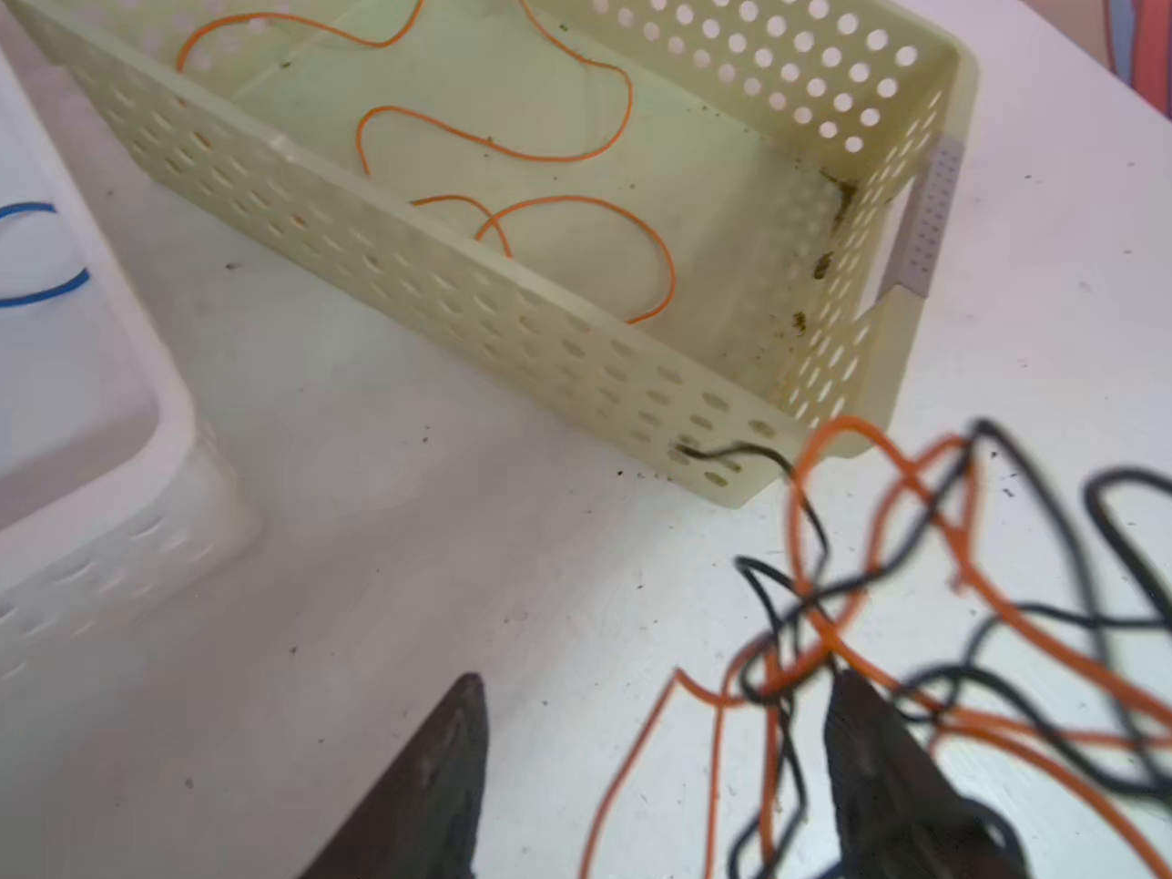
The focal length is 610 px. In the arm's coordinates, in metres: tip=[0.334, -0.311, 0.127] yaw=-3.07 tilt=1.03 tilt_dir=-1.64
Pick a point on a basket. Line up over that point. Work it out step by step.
Basket: pixel (952, 72)
Going straight down, the gripper lands at: (570, 740)
Offset right in the picture ≈ 0.139 m
Offset up in the picture ≈ 0.231 m
Picture right, in the arm's axes = (cos(yaw), sin(yaw)) = (cos(-3.07), sin(-3.07)) = (-0.997, -0.072)
Picture up, in the arm's axes = (-sin(yaw), cos(yaw)) = (0.072, -0.997)
Move = offset right * picture right + offset up * picture up = 0.139 * (-0.997, -0.072) + 0.231 * (0.072, -0.997) = (-0.122, -0.240) m
Goal = tip + move = (0.334, -0.311) + (-0.122, -0.240) = (0.212, -0.551) m
Distance to move = sqrt((-0.122)^2 + (-0.240)^2) = 0.269 m
Lined up before the move (within 0.02 m)? 0.269 >= 0.02, so no
